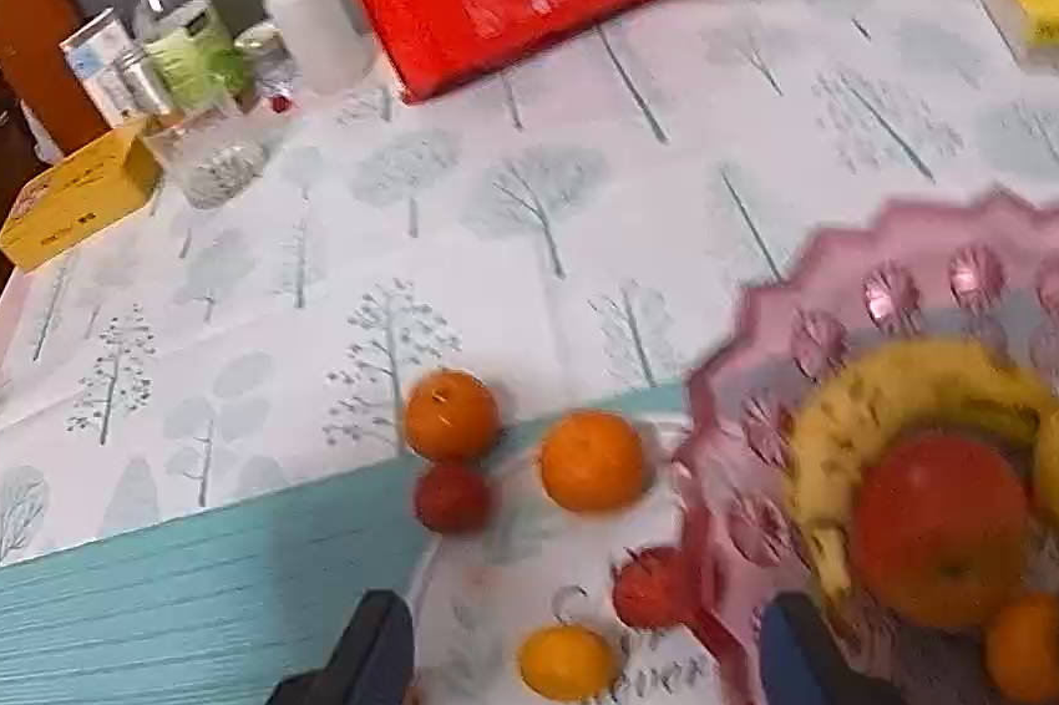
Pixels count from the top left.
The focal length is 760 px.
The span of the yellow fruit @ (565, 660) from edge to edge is 0.039 m.
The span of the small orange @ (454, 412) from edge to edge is 0.044 m.
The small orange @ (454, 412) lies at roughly 0.341 m from the camera.
